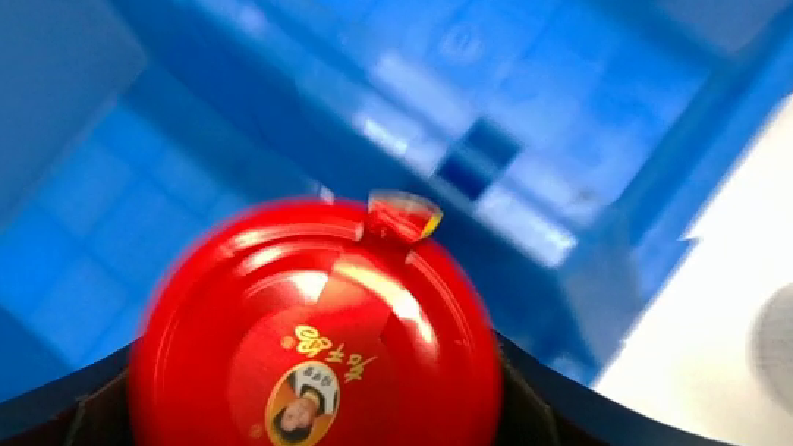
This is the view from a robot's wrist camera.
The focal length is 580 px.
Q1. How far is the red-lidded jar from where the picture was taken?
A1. 9.9 centimetres

